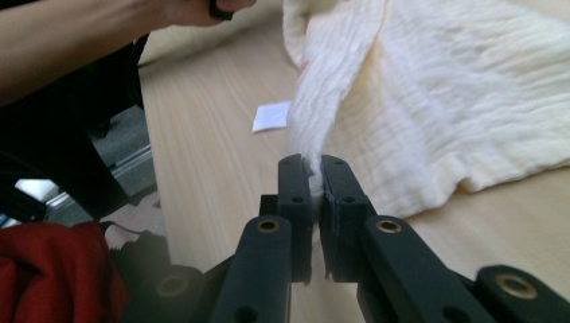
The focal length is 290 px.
1. dist the cloth at (430, 86) to the spot at pixel (414, 199)?
a. 17.0 centimeters
b. 8.2 centimeters
b
2. Find out if the spot at pixel (551, 264) is farther than 20 centimeters from the camera
a. Yes
b. No
b
3. how far the spot at pixel (305, 94) from the spot at pixel (551, 264)
a. 25.6 centimeters
b. 13.3 centimeters
b
4. What's the camera's distance to the cloth at (430, 86)?
a. 17.9 centimeters
b. 11.5 centimeters
a
5. How far back from the lens is the spot at pixel (305, 94)?
a. 34.7 centimeters
b. 50.3 centimeters
c. 16.6 centimeters
d. 24.0 centimeters
c
6. What is the depth value of the spot at pixel (273, 72)?
a. 14.8 centimeters
b. 26.2 centimeters
b
7. Which of the spot at pixel (414, 199) or the spot at pixel (167, 50) is the shorter distance from the camera?
a. the spot at pixel (167, 50)
b. the spot at pixel (414, 199)
b
